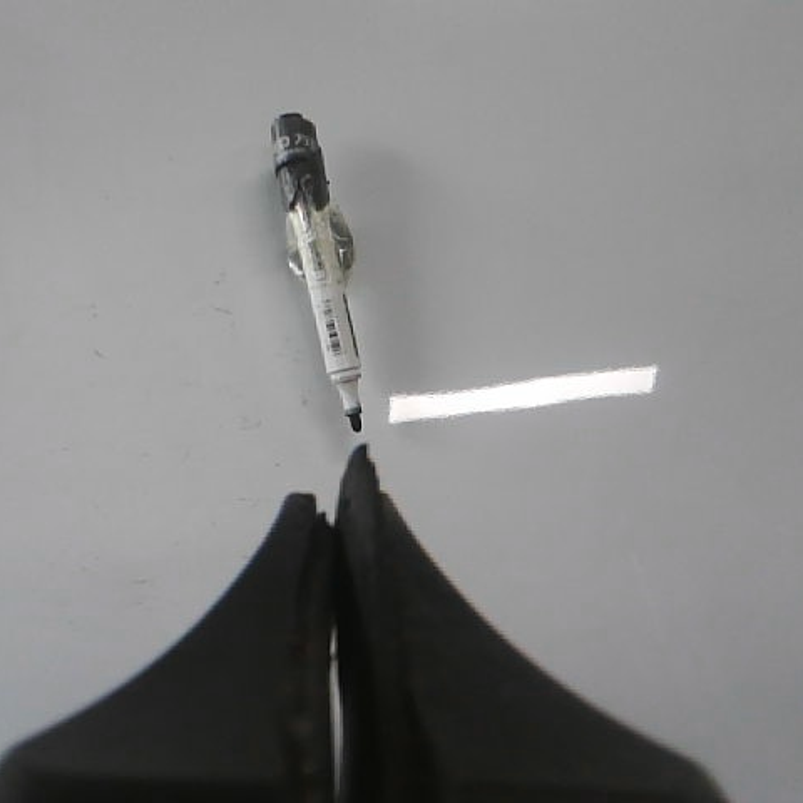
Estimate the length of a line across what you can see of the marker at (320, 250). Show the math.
Actual span ~ 12.9 cm
Edges: (298, 114), (349, 425)
Span in the image = sqrt((349 - 298)**2 + (425 - 114)**2) = 315 px
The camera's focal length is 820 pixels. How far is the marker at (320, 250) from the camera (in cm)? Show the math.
Distance = focal length * actual span / span in the image = 820 * 12.9 / 315 = 33.6 cm
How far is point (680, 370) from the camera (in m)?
0.359
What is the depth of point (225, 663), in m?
0.075
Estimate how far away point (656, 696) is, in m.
0.341
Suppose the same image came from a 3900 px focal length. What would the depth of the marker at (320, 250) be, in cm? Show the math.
Distance = focal length * actual span / span in the image = 3900 * 12.9 / 315 = 159.7 cm
